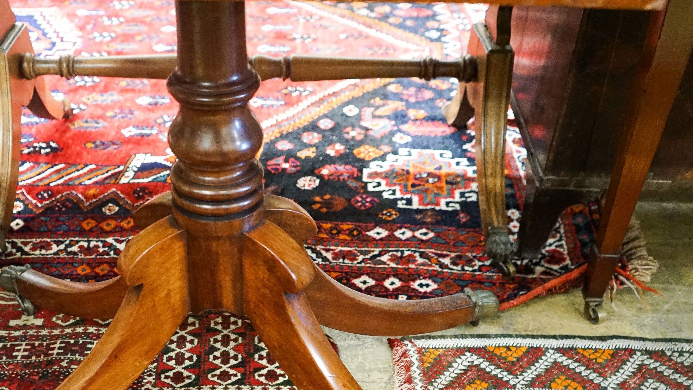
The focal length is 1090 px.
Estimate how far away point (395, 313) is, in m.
1.509
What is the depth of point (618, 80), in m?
1.473
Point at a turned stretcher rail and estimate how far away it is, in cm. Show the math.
Pixel: (259, 63)
Endpoints: (22, 66), (475, 69)
Size in the image = √((475 − 22)² + (69 − 66)²) = 453 px
Real size ≈ 76.1 cm
Distance from the camera = focal length × real size / size in the image = 1090 × 76.1 / 453 = 183.1 cm
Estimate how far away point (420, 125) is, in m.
2.149
